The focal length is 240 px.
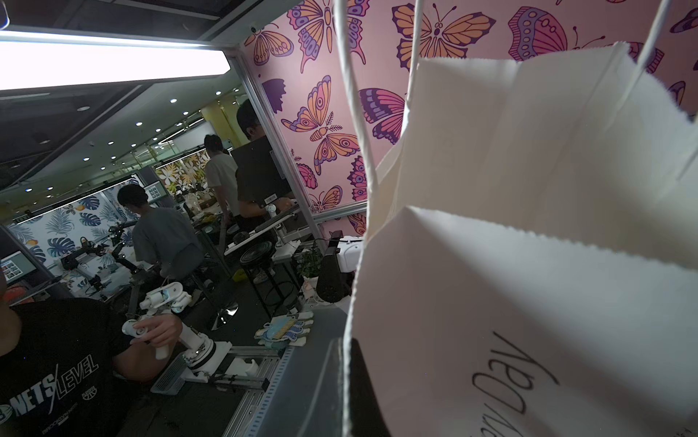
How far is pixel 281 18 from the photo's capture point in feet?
2.147

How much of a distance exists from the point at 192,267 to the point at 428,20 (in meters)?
2.752

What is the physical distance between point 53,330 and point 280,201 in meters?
0.720

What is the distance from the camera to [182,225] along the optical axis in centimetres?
249.3

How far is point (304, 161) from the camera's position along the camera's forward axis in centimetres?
82.6

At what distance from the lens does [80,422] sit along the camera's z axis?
0.658 m

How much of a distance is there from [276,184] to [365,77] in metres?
0.509

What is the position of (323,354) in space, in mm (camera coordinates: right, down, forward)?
(-68, 457, 857)

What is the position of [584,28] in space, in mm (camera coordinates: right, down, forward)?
(503, -358, 508)

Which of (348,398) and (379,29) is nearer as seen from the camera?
(348,398)

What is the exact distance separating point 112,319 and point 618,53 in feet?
3.802

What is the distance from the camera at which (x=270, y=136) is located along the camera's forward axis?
799 millimetres

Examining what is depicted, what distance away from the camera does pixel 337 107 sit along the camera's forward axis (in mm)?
716

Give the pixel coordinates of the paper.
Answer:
[528,303]

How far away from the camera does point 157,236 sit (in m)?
2.262

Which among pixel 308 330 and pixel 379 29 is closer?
pixel 379 29

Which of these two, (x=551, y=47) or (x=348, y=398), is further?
(x=551, y=47)

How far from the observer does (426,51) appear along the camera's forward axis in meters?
0.601
